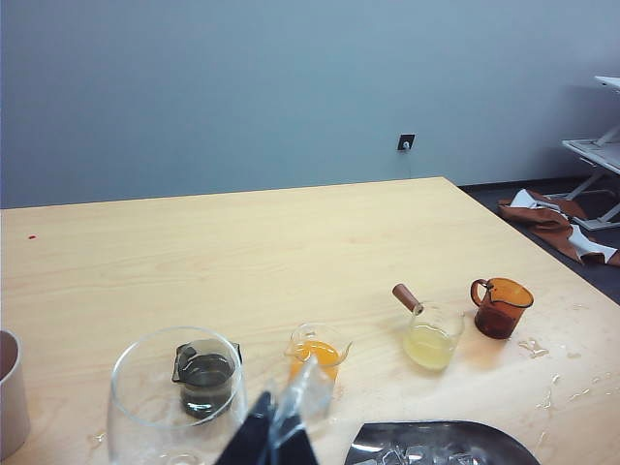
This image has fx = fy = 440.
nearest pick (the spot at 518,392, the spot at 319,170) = spot at 518,392
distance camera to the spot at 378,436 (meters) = 0.4
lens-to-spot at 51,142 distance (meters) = 1.6
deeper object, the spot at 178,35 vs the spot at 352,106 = spot at 352,106
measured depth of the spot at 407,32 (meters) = 2.0
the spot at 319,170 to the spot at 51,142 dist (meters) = 1.2
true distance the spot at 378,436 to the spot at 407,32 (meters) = 2.0
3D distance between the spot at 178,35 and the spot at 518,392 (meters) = 1.6
